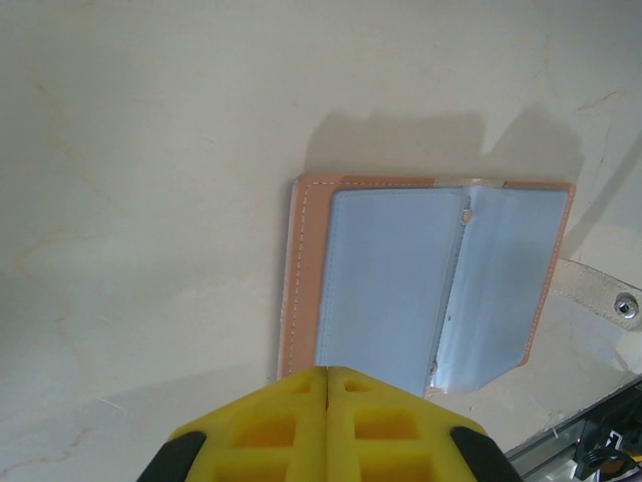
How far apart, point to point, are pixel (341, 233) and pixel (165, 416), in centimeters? roughly 7.9 cm
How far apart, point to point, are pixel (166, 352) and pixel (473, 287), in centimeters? roughly 12.4 cm
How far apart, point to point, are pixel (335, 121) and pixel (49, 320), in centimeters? roughly 9.5 cm
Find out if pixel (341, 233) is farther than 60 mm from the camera yes
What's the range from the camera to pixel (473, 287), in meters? roughly 0.169 m
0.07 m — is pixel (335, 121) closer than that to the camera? no
